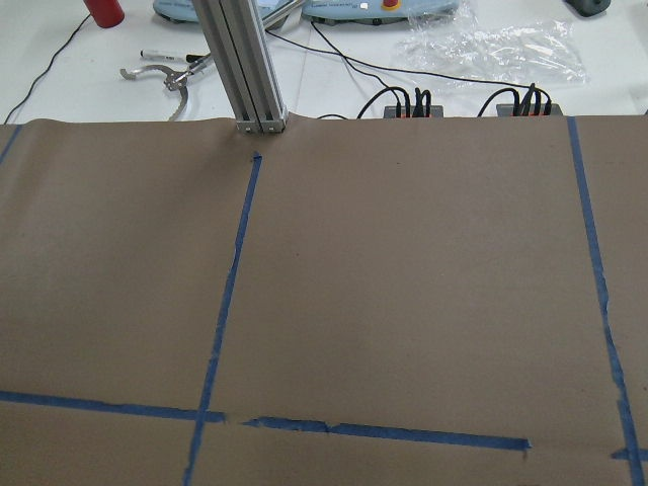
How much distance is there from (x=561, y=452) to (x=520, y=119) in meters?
0.396

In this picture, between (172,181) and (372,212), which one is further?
(172,181)

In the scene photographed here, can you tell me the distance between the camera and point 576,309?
0.471 m

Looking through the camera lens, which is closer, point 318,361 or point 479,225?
point 318,361

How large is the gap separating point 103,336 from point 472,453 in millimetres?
401

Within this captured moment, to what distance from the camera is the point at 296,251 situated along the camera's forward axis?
547mm

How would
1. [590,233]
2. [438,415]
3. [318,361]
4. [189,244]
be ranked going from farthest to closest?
1. [189,244]
2. [590,233]
3. [318,361]
4. [438,415]

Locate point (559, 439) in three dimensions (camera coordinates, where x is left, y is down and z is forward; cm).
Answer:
(-20.7, 17.6, 41.4)

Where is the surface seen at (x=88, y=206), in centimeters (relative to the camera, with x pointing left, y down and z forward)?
(31.5, -4.7, 62.3)

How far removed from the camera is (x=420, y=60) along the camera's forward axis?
0.820 meters

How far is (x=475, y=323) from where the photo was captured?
47.7cm

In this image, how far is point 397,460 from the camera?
1.384 ft

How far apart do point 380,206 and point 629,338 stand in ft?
0.946

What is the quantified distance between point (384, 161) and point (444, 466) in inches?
13.94

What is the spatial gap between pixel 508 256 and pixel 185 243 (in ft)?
1.232

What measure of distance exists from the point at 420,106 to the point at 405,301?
0.336 metres

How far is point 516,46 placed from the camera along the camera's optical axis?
2.658 ft

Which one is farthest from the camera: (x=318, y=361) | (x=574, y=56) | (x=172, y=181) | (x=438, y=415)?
(x=574, y=56)

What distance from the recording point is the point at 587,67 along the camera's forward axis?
30.46 inches

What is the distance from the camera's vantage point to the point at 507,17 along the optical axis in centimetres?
85.9

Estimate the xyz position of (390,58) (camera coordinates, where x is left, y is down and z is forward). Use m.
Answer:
(-0.117, -0.330, 0.842)

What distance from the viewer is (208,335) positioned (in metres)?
0.506

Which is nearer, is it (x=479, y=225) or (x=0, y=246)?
(x=479, y=225)
